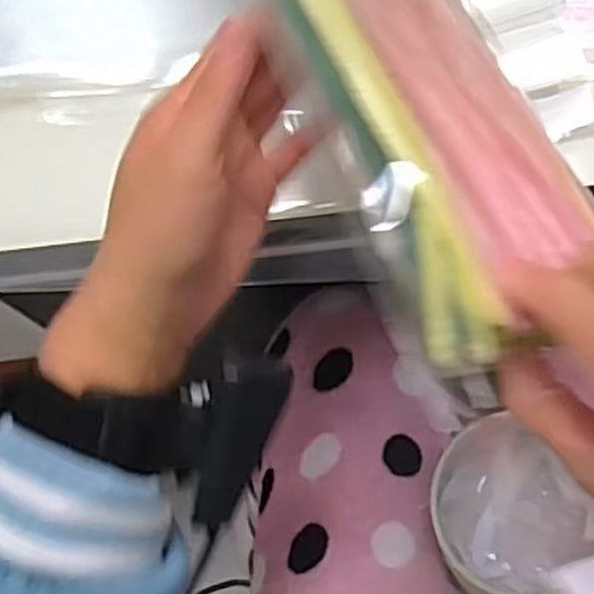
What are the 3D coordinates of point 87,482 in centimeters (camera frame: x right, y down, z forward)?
(-6.9, 6.3, 28.6)

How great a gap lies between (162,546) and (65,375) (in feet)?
0.26

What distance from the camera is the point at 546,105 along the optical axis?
0.40m

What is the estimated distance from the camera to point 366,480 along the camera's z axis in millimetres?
462

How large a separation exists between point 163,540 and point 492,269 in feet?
0.59

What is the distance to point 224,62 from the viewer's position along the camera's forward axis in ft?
0.93

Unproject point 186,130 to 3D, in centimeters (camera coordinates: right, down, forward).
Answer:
(-3.6, -5.7, 27.9)

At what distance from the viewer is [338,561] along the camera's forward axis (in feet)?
1.47

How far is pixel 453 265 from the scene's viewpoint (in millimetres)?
211

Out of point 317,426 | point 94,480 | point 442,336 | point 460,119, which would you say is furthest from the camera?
point 317,426

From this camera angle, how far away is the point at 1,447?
0.29 meters

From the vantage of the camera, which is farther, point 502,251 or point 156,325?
point 156,325

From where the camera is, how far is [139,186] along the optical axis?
0.29 m

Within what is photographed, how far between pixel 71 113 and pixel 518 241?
317 mm

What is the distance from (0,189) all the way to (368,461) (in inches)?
10.12

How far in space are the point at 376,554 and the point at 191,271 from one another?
0.23m

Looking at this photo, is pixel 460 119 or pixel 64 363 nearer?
pixel 460 119

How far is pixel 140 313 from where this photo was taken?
29.6cm

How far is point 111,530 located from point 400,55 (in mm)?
190

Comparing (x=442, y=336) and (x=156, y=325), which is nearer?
(x=442, y=336)

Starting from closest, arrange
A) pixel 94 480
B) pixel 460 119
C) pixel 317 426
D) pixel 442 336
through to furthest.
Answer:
pixel 442 336 → pixel 460 119 → pixel 94 480 → pixel 317 426

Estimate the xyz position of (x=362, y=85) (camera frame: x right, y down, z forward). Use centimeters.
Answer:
(2.1, -6.5, 24.4)

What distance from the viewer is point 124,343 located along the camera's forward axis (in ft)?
0.97
